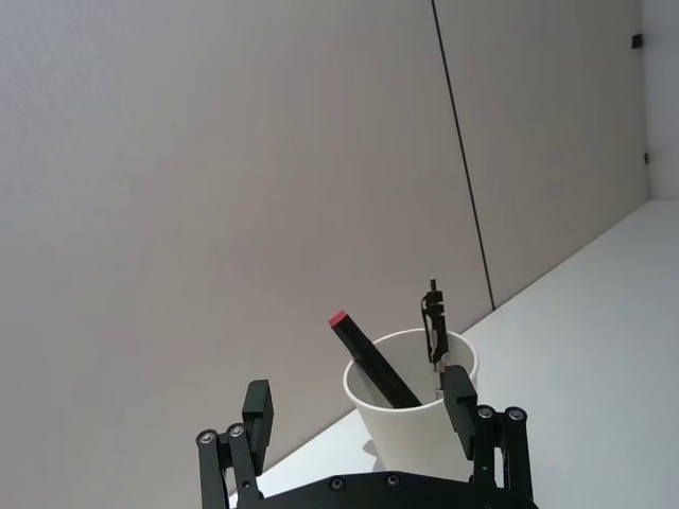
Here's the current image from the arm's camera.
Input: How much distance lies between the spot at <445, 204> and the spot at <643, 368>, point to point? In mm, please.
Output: Straight line: 243mm.
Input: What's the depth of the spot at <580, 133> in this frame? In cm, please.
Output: Around 58.1cm.
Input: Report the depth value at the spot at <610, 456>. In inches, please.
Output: 12.0in from the camera.
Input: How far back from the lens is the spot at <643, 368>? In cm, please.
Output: Roughly 37.4cm.
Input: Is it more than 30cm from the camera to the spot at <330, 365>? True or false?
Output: True
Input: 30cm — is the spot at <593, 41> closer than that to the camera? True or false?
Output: False
